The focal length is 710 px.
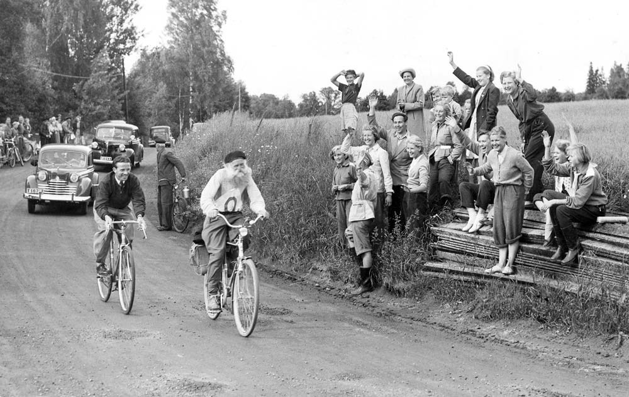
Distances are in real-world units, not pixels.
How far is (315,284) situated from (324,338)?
12.1ft

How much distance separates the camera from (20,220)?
18484 mm

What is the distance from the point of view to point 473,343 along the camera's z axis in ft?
27.9

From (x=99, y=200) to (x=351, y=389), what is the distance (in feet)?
17.0

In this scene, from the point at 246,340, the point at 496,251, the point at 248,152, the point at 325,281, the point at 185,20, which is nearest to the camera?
the point at 246,340

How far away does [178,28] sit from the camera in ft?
224

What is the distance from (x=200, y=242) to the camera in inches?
365

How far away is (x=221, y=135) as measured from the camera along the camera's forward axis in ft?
78.2

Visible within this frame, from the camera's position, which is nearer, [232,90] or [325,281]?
[325,281]

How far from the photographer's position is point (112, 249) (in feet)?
33.5

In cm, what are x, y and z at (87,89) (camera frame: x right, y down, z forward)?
(-2029, -974, 6350)

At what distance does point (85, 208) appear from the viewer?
2041 centimetres

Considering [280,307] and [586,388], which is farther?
[280,307]

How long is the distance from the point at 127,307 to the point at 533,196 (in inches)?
238

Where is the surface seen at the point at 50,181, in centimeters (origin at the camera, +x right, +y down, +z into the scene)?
(-752, -49, 2023)

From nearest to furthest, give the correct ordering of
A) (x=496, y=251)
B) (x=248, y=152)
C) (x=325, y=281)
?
(x=496, y=251)
(x=325, y=281)
(x=248, y=152)

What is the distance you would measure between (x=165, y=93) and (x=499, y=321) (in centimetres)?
6739

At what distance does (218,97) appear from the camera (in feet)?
225

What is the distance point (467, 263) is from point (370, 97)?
432 cm

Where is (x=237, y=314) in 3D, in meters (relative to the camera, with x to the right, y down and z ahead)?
(-0.93, 1.39, 8.55)

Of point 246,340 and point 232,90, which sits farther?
point 232,90

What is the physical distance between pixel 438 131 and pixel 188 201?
27.6 feet

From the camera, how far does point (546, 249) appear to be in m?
9.23
